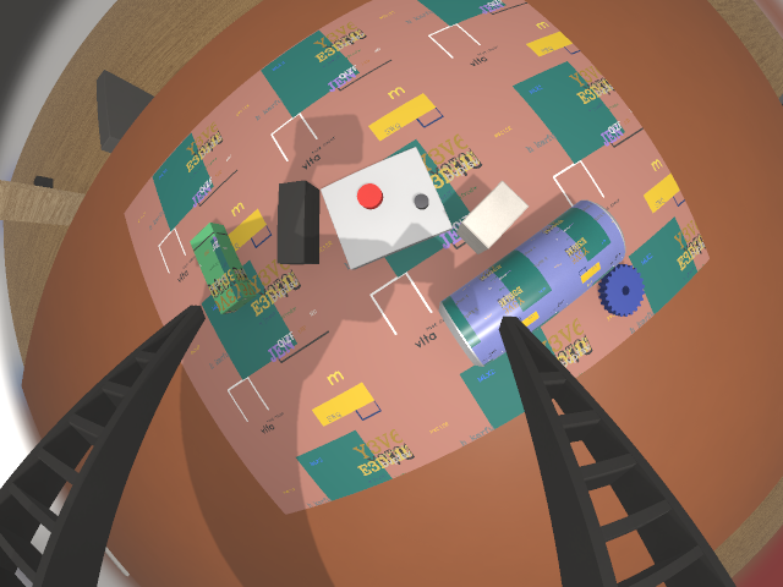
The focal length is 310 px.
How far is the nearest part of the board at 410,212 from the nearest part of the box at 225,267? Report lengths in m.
approx. 0.091m
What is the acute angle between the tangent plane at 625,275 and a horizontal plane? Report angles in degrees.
approx. 1 deg
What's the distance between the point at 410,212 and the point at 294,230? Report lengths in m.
approx. 0.086m
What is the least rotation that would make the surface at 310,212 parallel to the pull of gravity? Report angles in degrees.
approx. 1 deg
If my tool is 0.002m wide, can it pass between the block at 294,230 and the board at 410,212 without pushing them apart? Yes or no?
yes
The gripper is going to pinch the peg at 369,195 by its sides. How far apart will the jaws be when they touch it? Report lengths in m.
approx. 0.018m
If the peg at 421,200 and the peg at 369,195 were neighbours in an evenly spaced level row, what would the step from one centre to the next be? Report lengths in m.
approx. 0.038m
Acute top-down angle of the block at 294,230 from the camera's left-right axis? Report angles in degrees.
approx. 89 deg
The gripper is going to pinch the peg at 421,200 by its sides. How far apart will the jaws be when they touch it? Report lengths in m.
approx. 0.010m
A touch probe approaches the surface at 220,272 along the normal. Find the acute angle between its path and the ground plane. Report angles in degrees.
approx. 90 deg
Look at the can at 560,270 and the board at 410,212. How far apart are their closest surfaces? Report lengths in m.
approx. 0.039m
